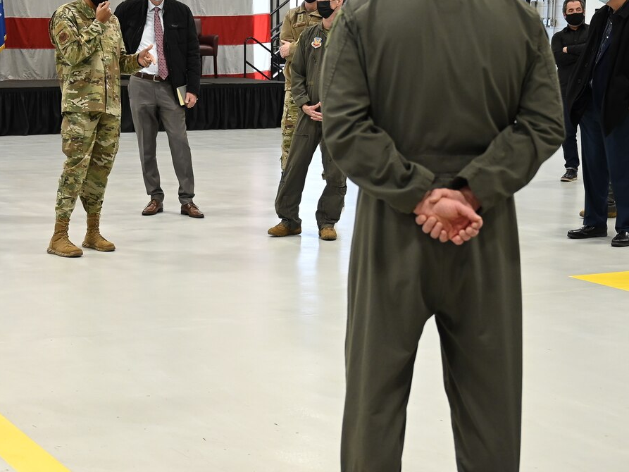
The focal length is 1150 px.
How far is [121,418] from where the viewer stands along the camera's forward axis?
4135 millimetres

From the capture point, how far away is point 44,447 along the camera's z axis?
381 cm

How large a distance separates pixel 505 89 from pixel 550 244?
545cm

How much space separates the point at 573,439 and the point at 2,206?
6.44m

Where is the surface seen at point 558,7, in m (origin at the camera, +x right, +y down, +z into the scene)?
(4.29, -4.02, 20.88)

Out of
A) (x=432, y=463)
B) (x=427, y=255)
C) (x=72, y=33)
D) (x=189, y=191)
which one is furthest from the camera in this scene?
(x=189, y=191)

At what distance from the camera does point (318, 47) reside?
24.8 feet

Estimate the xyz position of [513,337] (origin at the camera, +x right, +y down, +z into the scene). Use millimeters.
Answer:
(460, 238, 2697)

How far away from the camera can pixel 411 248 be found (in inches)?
103

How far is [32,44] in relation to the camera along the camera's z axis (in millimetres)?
16992

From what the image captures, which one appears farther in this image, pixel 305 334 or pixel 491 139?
pixel 305 334

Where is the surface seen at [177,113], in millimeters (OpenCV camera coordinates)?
(-1083, -959, 9018)

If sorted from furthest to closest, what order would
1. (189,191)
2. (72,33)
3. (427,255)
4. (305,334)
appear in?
1. (189,191)
2. (72,33)
3. (305,334)
4. (427,255)

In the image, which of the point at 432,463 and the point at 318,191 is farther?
the point at 318,191

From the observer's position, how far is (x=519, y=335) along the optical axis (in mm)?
2760

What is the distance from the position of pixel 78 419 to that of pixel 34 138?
11.9 m

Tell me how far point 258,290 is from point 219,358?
1413 mm

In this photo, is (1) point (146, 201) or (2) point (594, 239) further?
(1) point (146, 201)

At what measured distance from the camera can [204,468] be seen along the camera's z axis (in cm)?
365

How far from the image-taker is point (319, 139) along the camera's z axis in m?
8.32

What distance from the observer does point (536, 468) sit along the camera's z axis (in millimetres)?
3728

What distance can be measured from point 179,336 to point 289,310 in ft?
2.47

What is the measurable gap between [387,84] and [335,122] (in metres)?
0.14
